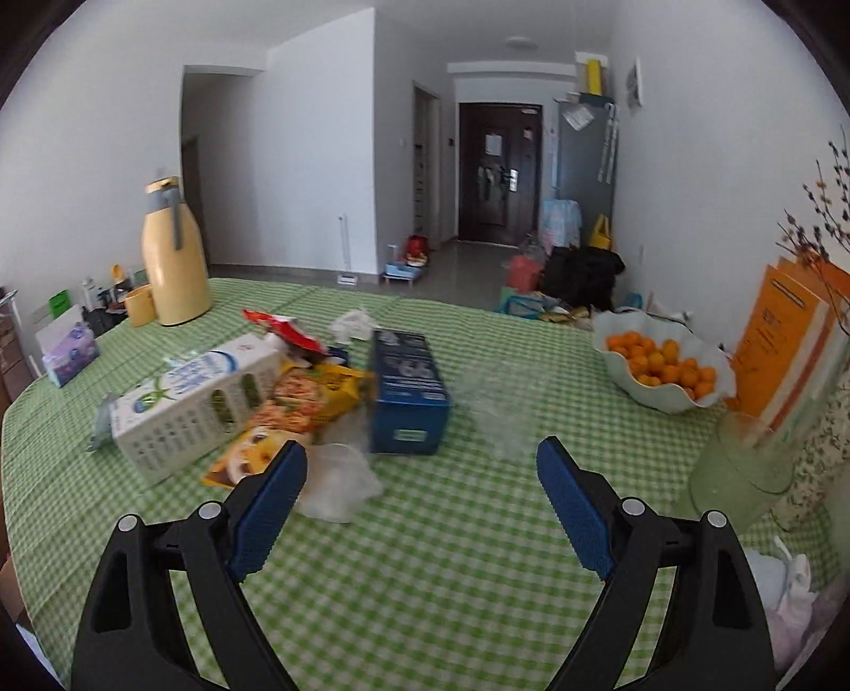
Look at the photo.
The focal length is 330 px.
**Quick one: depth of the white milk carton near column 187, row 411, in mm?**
245mm

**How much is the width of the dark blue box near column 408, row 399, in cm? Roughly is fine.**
7cm

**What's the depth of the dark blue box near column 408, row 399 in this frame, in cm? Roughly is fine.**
26cm

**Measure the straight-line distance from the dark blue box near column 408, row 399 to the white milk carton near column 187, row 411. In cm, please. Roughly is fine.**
21cm

